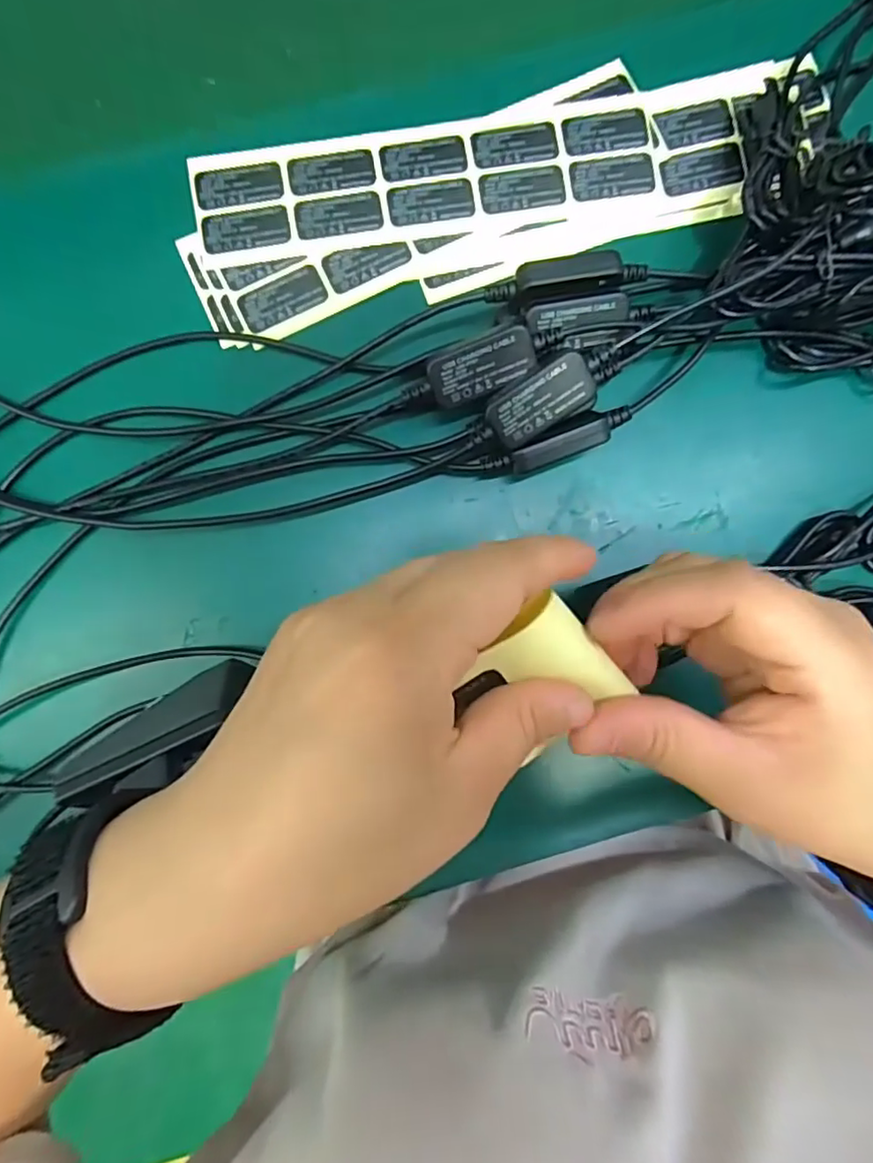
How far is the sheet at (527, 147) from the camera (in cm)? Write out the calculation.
Edge pixels: (188, 177), (783, 72)
Physical size ≈ 26.6 cm
Size in the image = sqrt((783 - 188)^2 + (177 - 72)^2) = 604 px
Focal length ≈ 590 px
Distance = focal length * physical size / size in the image = 590 * 26.6 / 604 = 26.0 cm
